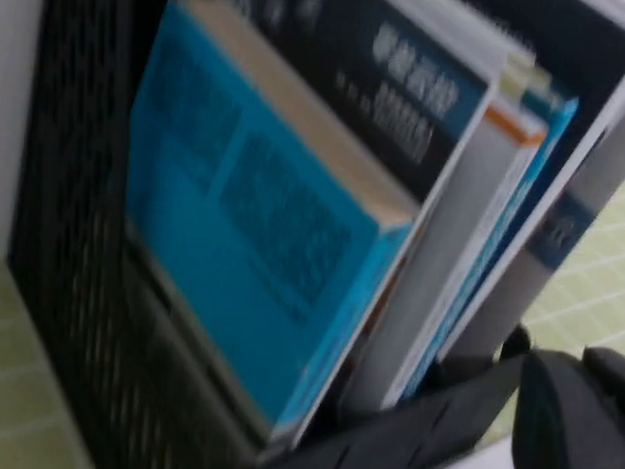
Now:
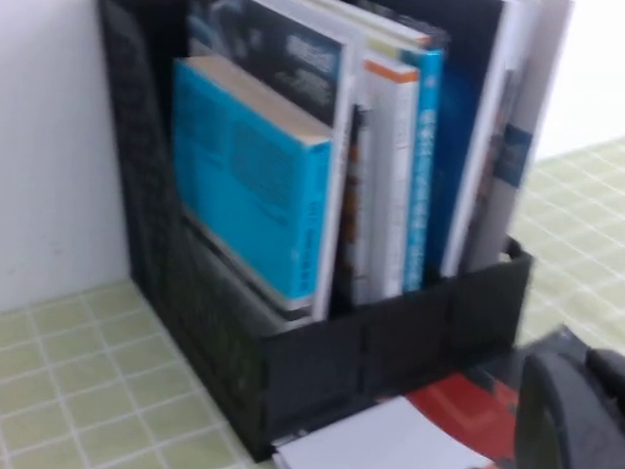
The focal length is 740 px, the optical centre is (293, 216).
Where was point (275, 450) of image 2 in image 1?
out of view
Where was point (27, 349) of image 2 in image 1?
out of view
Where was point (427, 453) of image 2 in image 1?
out of view
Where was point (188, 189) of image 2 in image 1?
[136, 198]
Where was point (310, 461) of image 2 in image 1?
out of view
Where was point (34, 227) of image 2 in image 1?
out of view
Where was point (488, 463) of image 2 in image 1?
out of view
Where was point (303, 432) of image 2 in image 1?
out of view
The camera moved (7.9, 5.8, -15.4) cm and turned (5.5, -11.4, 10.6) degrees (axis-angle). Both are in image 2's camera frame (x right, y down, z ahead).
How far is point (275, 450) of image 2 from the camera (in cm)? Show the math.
Same point in image 1: out of view, so can't triangulate
Depth ~ 52.3 cm
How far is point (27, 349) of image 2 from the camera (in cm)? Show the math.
Same point in image 1: out of view, so can't triangulate
Depth ~ 62.8 cm
